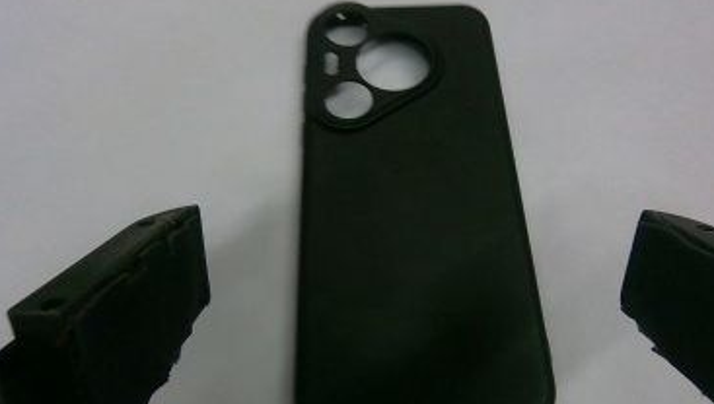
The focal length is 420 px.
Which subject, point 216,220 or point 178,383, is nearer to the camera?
point 178,383

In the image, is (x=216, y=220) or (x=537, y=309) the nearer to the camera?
(x=537, y=309)

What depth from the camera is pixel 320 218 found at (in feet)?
0.469

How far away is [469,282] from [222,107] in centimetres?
11.7

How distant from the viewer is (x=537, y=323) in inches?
5.00

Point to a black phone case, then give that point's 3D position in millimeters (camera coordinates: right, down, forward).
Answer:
(421, 216), at (22, 5, 141)

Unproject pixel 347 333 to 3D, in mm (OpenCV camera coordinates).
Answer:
(-3, 40, 129)

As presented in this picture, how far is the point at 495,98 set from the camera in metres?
0.156

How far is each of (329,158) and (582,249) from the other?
0.094 m

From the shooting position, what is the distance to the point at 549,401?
120 mm

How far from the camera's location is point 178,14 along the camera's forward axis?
0.631 ft

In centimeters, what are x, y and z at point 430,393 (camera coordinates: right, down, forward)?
(2.2, 5.6, 12.1)

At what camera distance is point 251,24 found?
188 mm

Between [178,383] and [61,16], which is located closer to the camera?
[178,383]

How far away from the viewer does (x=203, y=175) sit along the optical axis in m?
0.162

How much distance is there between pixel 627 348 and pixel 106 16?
24.6 cm

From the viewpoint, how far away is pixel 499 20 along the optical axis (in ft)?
0.599

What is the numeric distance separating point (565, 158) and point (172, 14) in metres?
0.178
